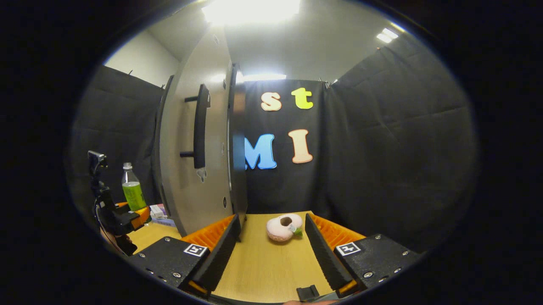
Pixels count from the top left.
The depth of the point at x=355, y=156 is 73.3 cm.
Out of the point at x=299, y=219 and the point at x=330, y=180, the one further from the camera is the point at x=330, y=180.
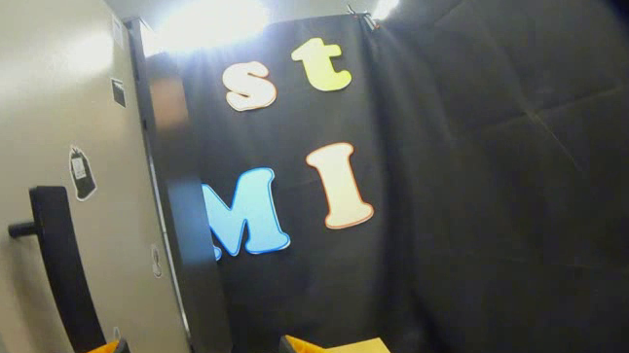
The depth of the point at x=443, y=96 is 83.7 cm.
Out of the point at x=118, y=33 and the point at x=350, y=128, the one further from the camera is the point at x=350, y=128.
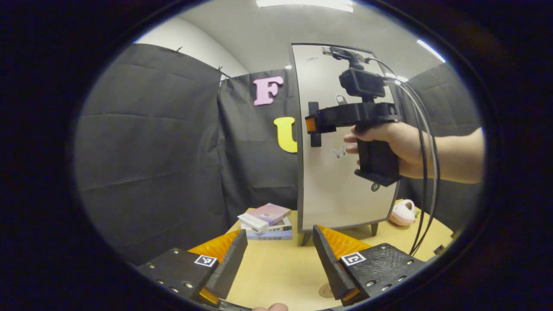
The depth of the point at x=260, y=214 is 62.8 cm.
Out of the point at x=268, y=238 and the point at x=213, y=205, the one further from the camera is the point at x=213, y=205.
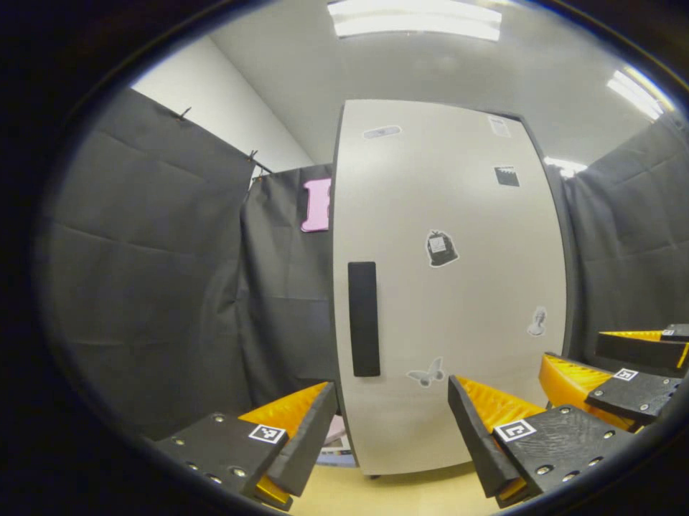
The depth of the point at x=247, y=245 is 59.0 cm.
